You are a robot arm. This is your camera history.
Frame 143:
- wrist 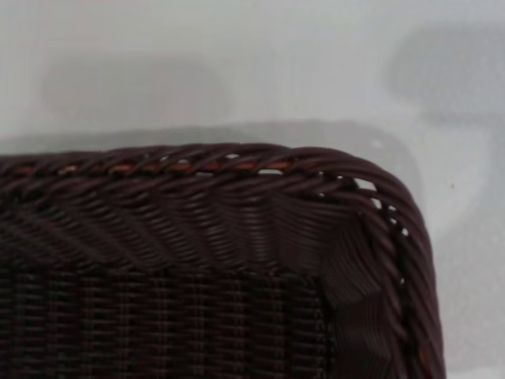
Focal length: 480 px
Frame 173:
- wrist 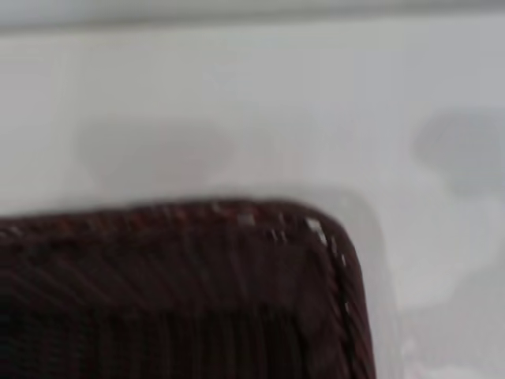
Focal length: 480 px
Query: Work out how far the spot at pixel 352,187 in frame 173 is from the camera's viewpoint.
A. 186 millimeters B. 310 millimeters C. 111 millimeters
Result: B. 310 millimeters
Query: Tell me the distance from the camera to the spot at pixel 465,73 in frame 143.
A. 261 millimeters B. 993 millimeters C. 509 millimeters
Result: A. 261 millimeters
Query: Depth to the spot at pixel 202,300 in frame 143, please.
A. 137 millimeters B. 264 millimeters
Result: B. 264 millimeters
